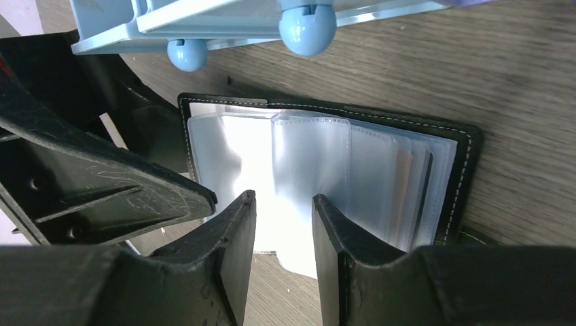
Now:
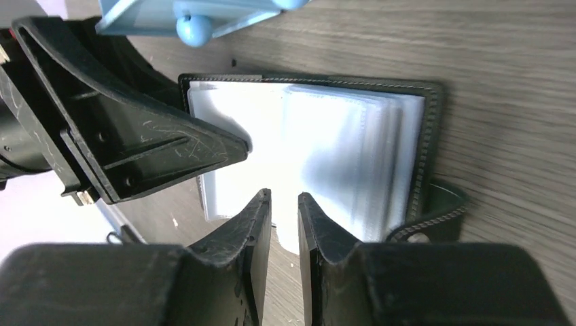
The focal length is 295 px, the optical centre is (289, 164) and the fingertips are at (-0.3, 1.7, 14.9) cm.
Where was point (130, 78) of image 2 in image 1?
[108, 96]
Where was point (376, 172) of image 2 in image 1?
[392, 217]
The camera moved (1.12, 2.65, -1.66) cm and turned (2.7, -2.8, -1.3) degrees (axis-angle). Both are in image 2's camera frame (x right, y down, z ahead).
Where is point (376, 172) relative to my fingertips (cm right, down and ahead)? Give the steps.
Match in image 1: (392, 217)
Lens distortion: small
With the camera's turn undone = (392, 217) rotated by (-2.7, 2.8, 1.3) degrees = (408, 235)
Parallax in y = 235 - 172 = 63 px
Pixels from centre = 235 - 164 = 71 px
Depth = (focal length * move down - pixels from centre * move ahead) / parallax = (295 * 2.65 - 71 * (-1.66)) / 63 = (781.75 - (-117.86)) / 63 = 899.61 / 63 = 14.3 cm
Right of the camera = (x - centre x) * depth / focal length = (376 - 289) * 14.3 / 295 = 4.2 cm
Down from the camera = (y - centre y) * depth / focal length = (172 - 164) * 14.3 / 295 = 0.4 cm
Offset = (right, down, depth) - fingertips = (4.2, 0.4, 14.3) - (-0.3, 1.7, 14.9) = (4.5, -1.3, -0.6) cm
Would closing now pinch that exact spot? maybe
